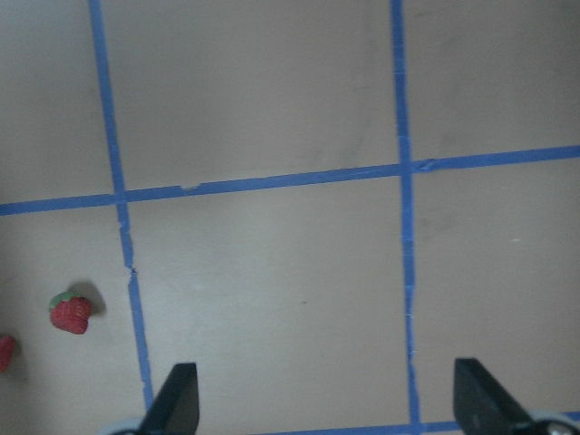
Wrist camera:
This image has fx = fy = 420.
Q: Camera-to-spot at column 506, row 207 range? Round it.
A: roughly 37 centimetres
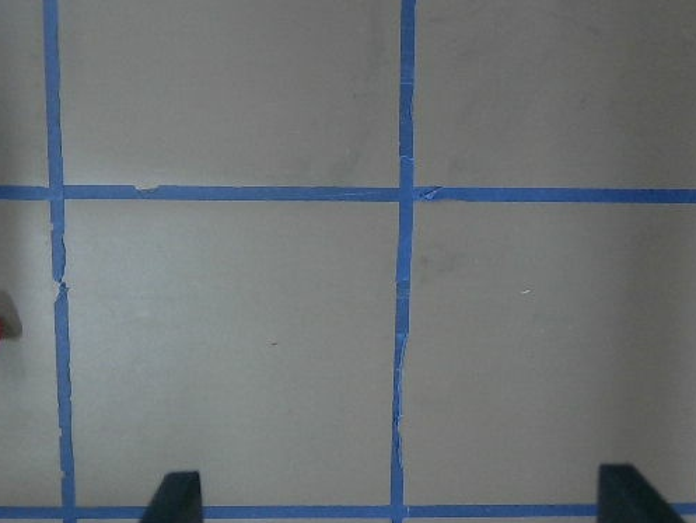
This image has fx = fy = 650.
Q: Camera-to-spot at column 168, row 3 range? Round it.
A: roughly 43 centimetres
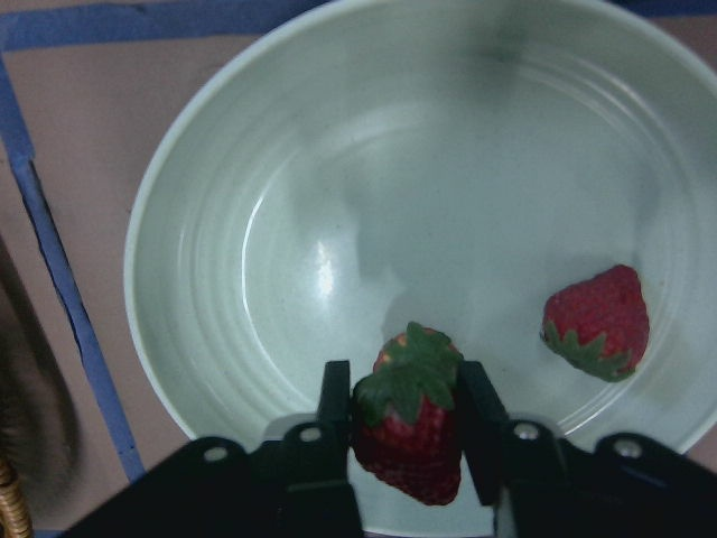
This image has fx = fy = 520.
Q: Camera-to-spot at column 91, row 192 range? Round it.
A: roughly 17 centimetres
